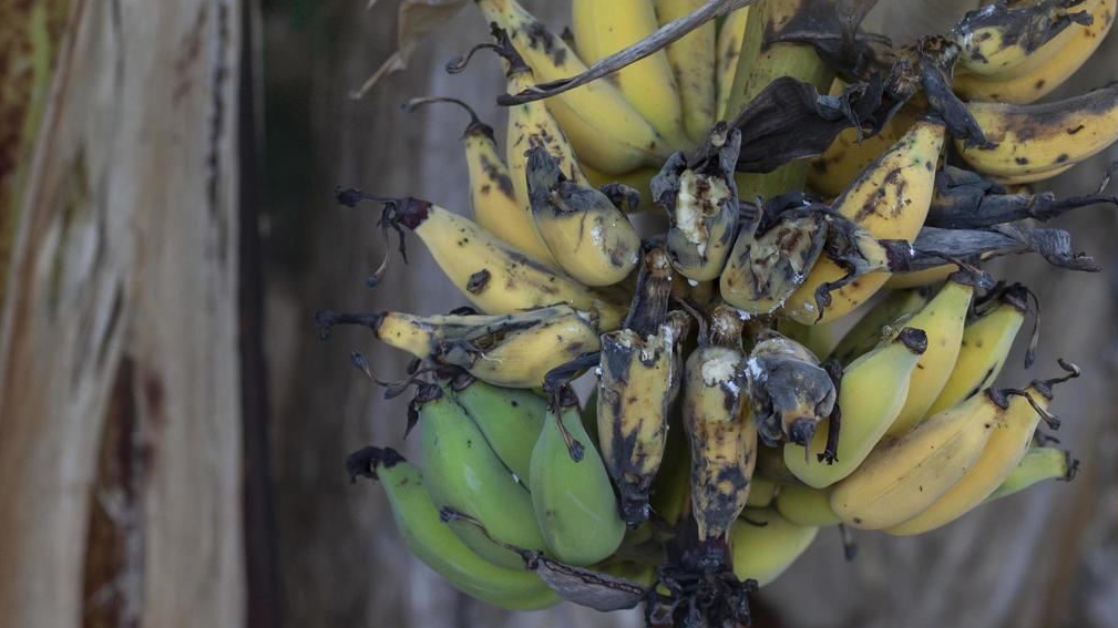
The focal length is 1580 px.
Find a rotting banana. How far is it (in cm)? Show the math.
Location: (640, 388)
Edges: (625, 518), (657, 245)
Size in pixels = sqrt((657 - 625)^2 + (518 - 245)^2) = 275 px
Actual size: about 10.9 cm
Depth = focal length * actual size / size in pixels = 1580 * 10.9 / 275 = 62.6 cm
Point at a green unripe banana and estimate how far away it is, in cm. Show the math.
Location: (443, 537)
Edges: (352, 454), (545, 608)
Size in pixels = sqrt((545 - 352)^2 + (608 - 454)^2) = 247 px
Actual size: about 11.2 cm
Depth = focal length * actual size / size in pixels = 1580 * 11.2 / 247 = 71.6 cm
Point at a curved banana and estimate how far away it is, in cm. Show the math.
Location: (486, 259)
Edges: (342, 191), (613, 325)
Size in pixels = sqrt((613 - 342)^2 + (325 - 191)^2) = 302 px
Actual size: about 13.2 cm
Depth = focal length * actual size / size in pixels = 1580 * 13.2 / 302 = 69.1 cm
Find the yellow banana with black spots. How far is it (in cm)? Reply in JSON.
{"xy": [623, 22], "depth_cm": 74.3}
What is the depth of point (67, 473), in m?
0.961
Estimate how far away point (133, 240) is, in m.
0.944
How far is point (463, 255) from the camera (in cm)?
68.5
